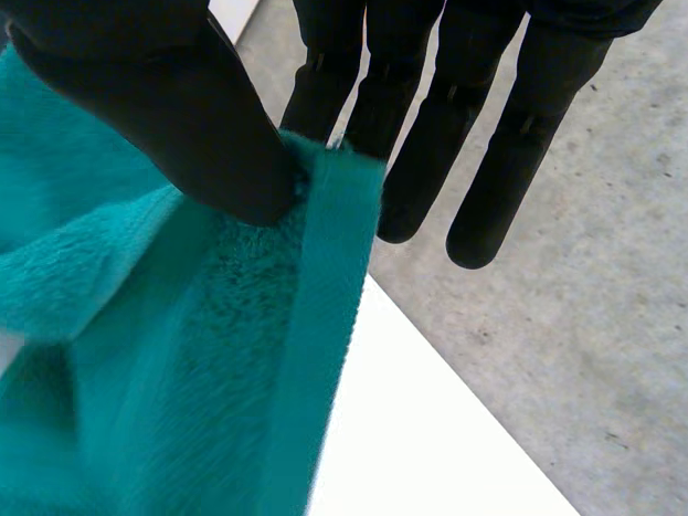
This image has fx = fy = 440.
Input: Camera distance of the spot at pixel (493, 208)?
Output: It's about 12.3cm away.
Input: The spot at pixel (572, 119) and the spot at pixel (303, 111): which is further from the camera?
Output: The spot at pixel (572, 119) is more distant.
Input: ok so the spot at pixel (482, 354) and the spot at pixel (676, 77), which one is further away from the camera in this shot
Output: The more distant is the spot at pixel (482, 354).
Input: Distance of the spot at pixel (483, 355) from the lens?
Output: Approximately 66.3cm.
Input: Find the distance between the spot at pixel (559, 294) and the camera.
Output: Approximately 60.4cm.
